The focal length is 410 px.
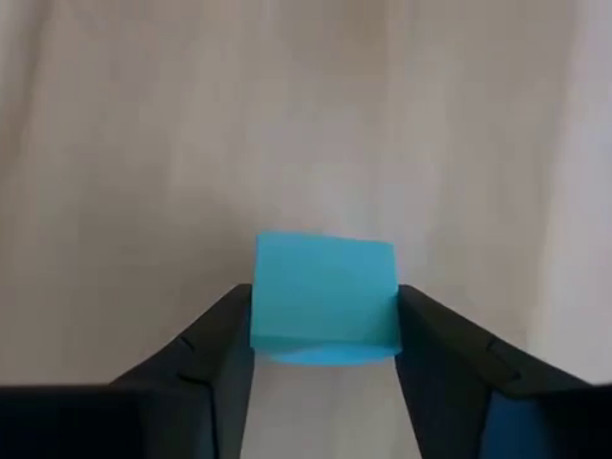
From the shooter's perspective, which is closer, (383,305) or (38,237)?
(383,305)

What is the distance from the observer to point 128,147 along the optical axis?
13.3 centimetres

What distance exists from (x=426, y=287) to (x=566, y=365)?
0.062 metres

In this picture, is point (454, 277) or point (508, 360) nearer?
point (508, 360)

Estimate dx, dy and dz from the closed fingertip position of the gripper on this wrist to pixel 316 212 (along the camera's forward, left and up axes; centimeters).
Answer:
(3.4, 0.1, 2.5)

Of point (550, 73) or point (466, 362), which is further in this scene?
point (550, 73)

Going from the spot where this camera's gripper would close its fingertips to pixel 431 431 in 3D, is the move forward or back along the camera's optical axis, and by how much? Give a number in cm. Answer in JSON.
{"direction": "back", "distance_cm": 2.9}

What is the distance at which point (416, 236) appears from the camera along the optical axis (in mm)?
149

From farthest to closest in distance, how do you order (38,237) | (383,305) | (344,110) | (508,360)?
1. (344,110)
2. (38,237)
3. (383,305)
4. (508,360)

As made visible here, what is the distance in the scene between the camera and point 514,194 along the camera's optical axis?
0.515ft

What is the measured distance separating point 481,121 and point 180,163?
0.110 meters

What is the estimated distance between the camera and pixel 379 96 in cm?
15.0

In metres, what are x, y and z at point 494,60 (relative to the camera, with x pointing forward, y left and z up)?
(0.159, -0.071, 0.064)

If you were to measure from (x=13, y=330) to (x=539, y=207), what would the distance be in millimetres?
187

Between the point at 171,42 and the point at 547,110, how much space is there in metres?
0.141

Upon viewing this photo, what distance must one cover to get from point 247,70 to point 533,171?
0.112m

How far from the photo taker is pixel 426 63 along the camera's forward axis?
0.154 metres

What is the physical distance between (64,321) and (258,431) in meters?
0.072

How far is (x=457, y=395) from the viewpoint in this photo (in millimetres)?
71

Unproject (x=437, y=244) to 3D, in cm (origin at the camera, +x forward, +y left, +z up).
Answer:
(15.0, -4.7, -0.5)

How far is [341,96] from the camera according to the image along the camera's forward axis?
14.7 centimetres

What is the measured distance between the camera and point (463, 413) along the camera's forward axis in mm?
69

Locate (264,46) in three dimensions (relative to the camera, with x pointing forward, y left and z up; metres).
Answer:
(0.143, 0.015, 0.064)

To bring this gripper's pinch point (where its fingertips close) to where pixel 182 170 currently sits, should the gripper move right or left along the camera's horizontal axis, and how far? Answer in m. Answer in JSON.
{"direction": "left", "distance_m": 0.046}

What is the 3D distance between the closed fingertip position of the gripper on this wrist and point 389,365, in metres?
0.050

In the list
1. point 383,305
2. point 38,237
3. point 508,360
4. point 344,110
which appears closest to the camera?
point 508,360

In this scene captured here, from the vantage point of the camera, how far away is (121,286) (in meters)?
0.130
